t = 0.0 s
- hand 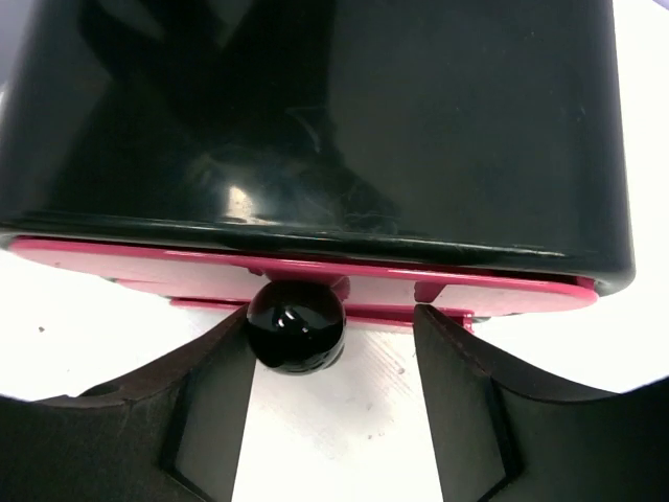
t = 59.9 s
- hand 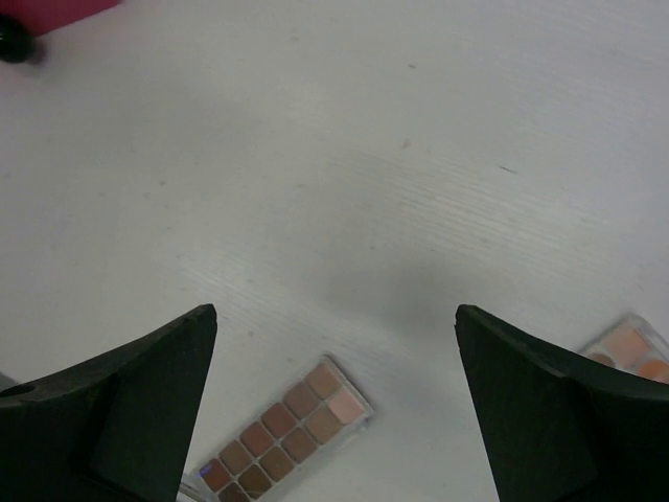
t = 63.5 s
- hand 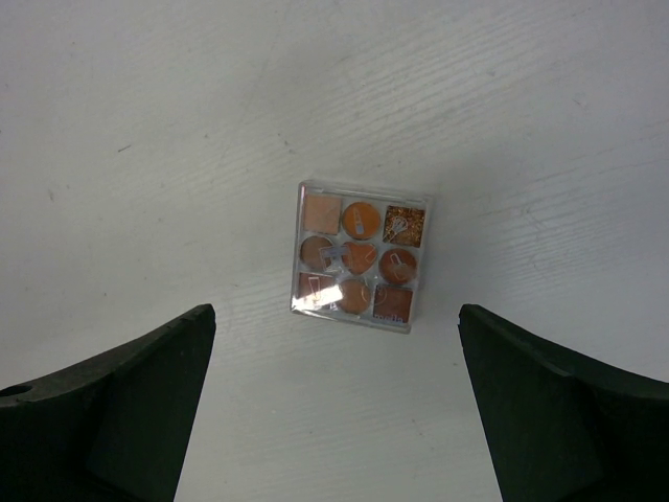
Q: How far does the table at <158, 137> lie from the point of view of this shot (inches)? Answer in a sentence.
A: The range from the camera to the table at <158, 137> is 8.7 inches.
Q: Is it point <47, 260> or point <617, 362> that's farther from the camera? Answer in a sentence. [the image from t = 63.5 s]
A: Of point <47, 260> and point <617, 362>, the more distant from the viewpoint is point <47, 260>.
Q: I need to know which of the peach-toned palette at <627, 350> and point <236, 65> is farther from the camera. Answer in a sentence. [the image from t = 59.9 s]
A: Checking the peach-toned palette at <627, 350> against point <236, 65>, the farther from the camera turns out to be point <236, 65>.
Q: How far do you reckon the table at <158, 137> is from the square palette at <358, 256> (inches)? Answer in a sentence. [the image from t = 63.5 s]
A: The real-world distance between the table at <158, 137> and the square palette at <358, 256> is approximately 5.0 inches.
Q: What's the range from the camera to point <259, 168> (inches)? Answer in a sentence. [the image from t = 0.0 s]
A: From the look of it, point <259, 168> is 4.1 inches from the camera.
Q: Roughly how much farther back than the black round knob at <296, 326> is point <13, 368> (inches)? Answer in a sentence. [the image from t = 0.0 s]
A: The range offset of point <13, 368> beyond the black round knob at <296, 326> is 6.0 inches.
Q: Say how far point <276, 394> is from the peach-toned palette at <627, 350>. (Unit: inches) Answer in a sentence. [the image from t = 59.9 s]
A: From point <276, 394> to the peach-toned palette at <627, 350> it is 8.4 inches.
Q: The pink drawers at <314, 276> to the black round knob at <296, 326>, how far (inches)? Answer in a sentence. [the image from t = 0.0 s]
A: The pink drawers at <314, 276> and the black round knob at <296, 326> sit about 0.6 inches from each other.
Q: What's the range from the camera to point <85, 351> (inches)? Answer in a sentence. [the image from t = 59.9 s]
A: Seen from the camera, point <85, 351> lies at a depth of 11.9 inches.
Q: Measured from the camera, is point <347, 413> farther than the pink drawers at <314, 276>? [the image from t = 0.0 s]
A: Yes
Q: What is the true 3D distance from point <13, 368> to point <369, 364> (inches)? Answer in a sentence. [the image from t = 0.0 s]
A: Taking depth into account, point <13, 368> and point <369, 364> are 9.3 inches apart.
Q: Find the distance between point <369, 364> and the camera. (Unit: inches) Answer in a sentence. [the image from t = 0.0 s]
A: Measured from the camera, point <369, 364> is 10.6 inches away.
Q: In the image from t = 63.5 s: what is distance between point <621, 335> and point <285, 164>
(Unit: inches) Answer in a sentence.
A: From point <621, 335> to point <285, 164> it is 7.2 inches.
